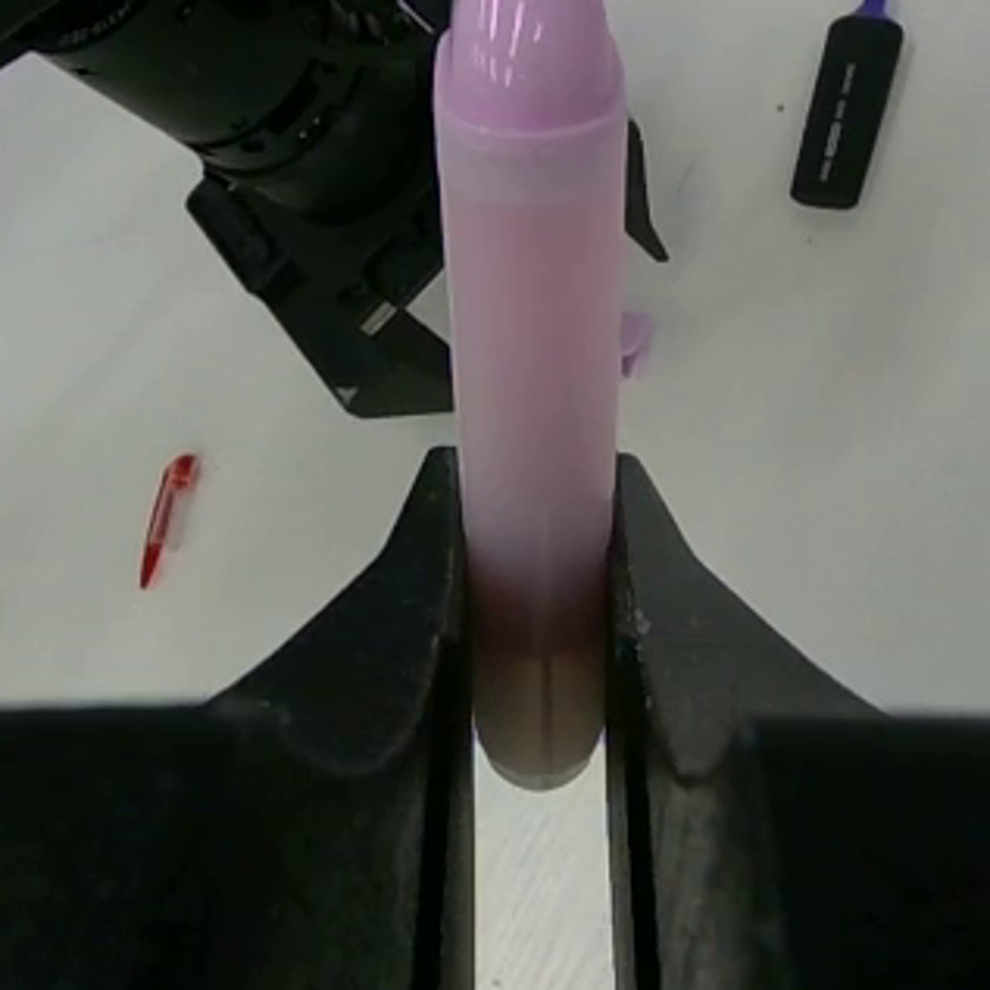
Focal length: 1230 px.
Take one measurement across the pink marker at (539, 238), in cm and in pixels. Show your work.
True span ≈ 1.4 cm
Edges: (445, 238), (623, 238)
Span in the image = 623 - 445 = 178 px
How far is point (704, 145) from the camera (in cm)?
46.0
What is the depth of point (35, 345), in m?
0.52
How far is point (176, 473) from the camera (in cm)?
46.0
